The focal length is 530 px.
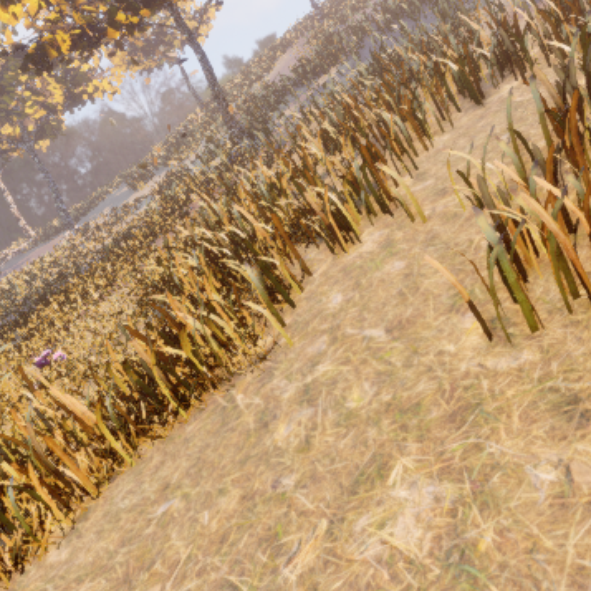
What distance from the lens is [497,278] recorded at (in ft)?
17.3

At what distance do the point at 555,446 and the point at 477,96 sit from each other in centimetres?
873

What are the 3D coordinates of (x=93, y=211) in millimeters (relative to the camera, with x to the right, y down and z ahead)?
(-18680, -7634, 49919)

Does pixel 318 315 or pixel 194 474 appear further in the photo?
pixel 318 315

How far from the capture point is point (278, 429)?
206 inches

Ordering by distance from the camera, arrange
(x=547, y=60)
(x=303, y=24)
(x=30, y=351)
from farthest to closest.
(x=303, y=24) > (x=30, y=351) > (x=547, y=60)

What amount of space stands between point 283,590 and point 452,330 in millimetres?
2726

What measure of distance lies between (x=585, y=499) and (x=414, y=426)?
1444mm

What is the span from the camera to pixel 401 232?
24.9 ft

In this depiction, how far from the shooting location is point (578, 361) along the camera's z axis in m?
3.80

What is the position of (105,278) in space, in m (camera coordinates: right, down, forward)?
(-5.99, -0.46, 16.84)

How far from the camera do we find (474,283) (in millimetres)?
5435

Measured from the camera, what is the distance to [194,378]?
684 centimetres

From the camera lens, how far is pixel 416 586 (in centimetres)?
303

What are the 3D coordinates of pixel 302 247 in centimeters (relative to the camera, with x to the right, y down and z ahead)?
(12, -82, 947)

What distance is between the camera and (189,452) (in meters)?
5.90

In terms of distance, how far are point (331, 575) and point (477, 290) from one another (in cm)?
311

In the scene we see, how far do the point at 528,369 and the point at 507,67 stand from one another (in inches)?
351

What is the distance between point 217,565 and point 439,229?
4858 mm

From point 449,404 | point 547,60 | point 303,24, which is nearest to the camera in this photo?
point 449,404

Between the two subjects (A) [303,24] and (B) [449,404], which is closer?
(B) [449,404]

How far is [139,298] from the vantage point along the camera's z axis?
13.9 metres

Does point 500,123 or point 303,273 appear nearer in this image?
point 303,273
